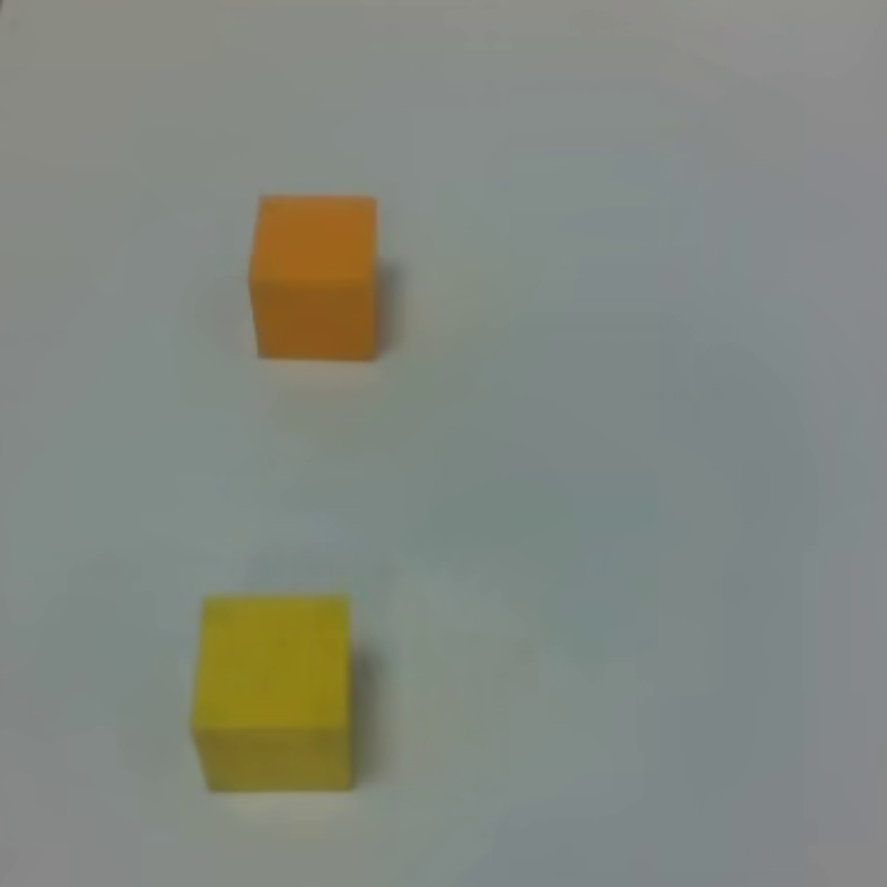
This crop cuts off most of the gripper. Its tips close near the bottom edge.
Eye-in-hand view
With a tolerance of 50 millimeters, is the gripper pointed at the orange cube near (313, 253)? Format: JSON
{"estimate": true}

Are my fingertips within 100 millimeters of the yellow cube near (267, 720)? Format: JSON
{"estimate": false}

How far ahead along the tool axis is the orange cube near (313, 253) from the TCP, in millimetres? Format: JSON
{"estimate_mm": 337}

